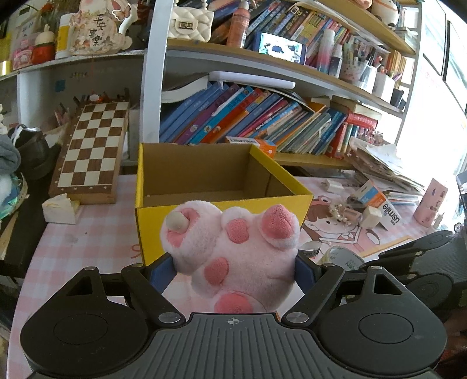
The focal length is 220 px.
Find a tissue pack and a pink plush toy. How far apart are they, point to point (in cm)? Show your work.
Tissue pack: pixel (59, 208), depth ≈ 30.2 cm
Pink plush toy: pixel (233, 250), depth ≈ 12.3 cm
Difference in the image plane ≈ 31.6 cm
Depth difference = 30.2 − 12.3 = 17.9 cm
Straight-line distance = √(difference in the image plane² + depth difference²) = √(31.6² + 17.9²) = 36.3 cm
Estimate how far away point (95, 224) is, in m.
0.34
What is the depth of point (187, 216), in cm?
13.6
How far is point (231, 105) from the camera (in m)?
0.57
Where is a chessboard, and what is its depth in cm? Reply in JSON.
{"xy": [90, 151], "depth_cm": 38.2}
